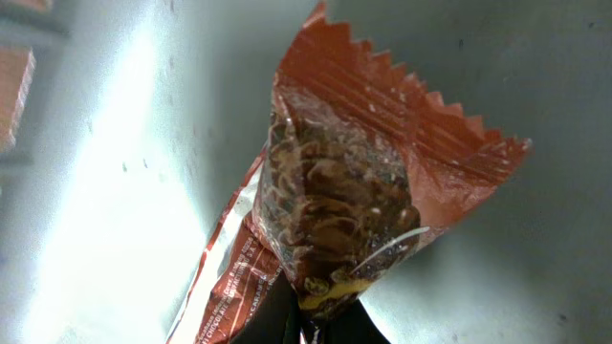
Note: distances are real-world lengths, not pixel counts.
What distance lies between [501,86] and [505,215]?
0.129ft

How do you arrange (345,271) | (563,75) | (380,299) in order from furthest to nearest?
(380,299) > (563,75) > (345,271)

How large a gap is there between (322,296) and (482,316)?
72mm

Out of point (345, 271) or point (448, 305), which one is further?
point (448, 305)

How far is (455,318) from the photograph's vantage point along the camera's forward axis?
0.11m

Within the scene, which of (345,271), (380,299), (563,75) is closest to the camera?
(345,271)

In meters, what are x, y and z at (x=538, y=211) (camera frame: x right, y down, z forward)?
(0.071, 0.012, 0.095)

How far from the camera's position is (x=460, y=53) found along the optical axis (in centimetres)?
8.7

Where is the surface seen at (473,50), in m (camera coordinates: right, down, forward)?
(0.046, -0.034, 0.086)

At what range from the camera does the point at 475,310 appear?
10.4 cm

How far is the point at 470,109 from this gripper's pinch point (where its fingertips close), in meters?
0.07

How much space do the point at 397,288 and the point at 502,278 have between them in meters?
0.03

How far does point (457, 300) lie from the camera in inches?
4.10

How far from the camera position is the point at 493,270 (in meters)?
0.10

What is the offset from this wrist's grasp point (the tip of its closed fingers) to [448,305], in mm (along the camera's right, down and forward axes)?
(49, 11, 10)

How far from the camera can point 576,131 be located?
0.09 meters

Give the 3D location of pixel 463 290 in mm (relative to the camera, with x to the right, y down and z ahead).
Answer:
(52, 39, 103)

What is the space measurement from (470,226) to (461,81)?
4.4 centimetres

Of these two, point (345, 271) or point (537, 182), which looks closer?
point (345, 271)

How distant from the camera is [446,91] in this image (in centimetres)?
8.9

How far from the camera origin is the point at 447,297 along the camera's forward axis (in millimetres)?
104

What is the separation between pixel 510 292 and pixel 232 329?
3.61 inches

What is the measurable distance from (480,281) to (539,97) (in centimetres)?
6.0

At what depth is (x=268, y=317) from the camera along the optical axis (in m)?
0.06
